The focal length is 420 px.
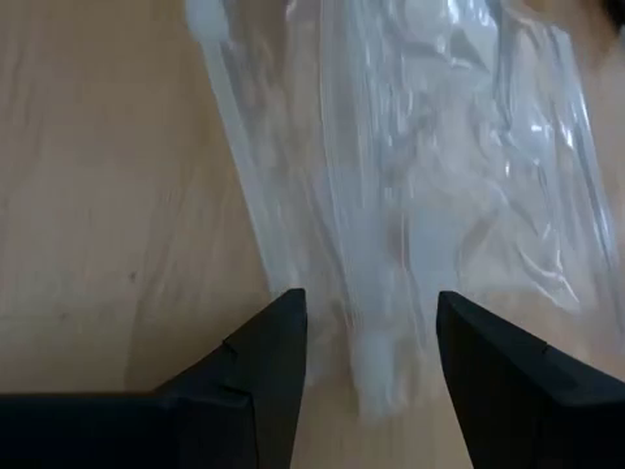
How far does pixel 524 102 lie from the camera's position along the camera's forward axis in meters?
0.191

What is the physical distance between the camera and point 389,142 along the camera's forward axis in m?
0.148

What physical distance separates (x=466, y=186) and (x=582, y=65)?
13.1 cm

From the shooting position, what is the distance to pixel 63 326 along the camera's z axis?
0.307ft

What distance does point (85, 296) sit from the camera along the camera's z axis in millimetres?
97

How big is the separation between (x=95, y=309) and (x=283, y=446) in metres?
0.052

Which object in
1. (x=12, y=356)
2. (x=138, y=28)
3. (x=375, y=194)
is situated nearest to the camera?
(x=12, y=356)

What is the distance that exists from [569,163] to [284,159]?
14.9 cm

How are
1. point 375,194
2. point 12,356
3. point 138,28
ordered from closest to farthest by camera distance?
1. point 12,356
2. point 138,28
3. point 375,194

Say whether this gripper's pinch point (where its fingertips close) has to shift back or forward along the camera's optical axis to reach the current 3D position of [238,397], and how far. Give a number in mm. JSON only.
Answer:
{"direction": "back", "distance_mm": 51}

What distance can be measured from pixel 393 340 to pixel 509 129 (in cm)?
11.2

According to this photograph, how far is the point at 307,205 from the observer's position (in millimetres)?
128

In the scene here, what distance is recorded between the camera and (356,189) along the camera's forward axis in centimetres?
13.7

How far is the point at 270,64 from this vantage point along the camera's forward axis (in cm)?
13.3

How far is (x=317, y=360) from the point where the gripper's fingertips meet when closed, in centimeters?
2.2

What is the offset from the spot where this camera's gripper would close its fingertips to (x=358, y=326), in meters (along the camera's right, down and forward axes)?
(0.000, 0.008, 0.018)

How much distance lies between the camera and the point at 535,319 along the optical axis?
0.162 meters

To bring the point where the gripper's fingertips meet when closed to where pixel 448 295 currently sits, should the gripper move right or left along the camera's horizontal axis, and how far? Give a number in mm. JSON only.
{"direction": "right", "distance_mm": 19}

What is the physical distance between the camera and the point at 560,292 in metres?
0.172

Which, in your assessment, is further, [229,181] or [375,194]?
[375,194]

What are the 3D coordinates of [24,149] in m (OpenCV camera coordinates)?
(-0.066, -0.019, 0.098)

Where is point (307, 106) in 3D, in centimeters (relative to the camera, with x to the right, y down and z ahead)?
(-0.1, -4.1, 13.6)

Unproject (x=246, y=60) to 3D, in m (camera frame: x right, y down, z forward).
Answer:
(-0.020, -0.053, 0.130)

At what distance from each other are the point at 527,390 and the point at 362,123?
0.342ft

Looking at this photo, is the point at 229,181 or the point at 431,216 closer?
the point at 229,181

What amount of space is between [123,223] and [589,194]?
0.668ft

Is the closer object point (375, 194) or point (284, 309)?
point (284, 309)
